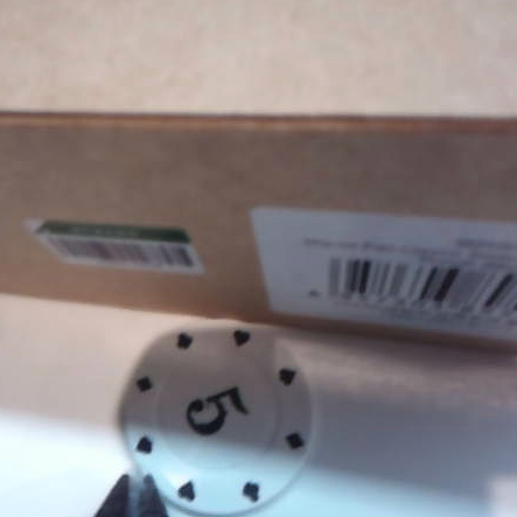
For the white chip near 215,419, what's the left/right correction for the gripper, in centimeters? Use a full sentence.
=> Measured sideways from the fingers, the position of the white chip near 215,419 is 1.4 centimeters right.
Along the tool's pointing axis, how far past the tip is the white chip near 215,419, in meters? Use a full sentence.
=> In the pointing direction, the distance still to close between the jaws and the white chip near 215,419 is 0.014 meters.
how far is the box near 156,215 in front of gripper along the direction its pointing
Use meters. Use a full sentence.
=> The along-axis distance from the fingertips to the box near 156,215 works out to 0.005 meters.
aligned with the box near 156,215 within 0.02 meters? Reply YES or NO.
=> NO
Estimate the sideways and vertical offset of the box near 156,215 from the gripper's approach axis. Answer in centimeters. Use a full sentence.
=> To line the gripper up with the box near 156,215 in its own frame, it should move 0.5 centimeters right and 5.0 centimeters up.
